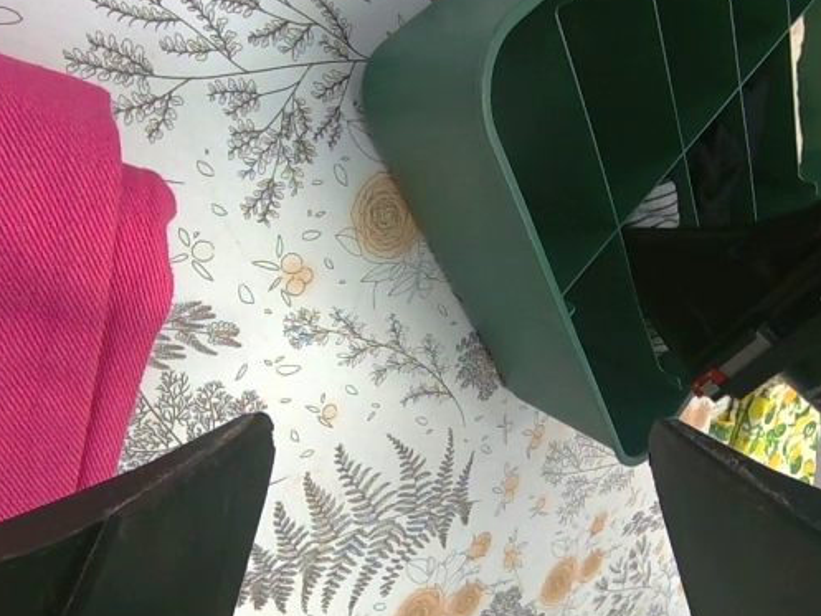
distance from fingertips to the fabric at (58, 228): 11.5 cm
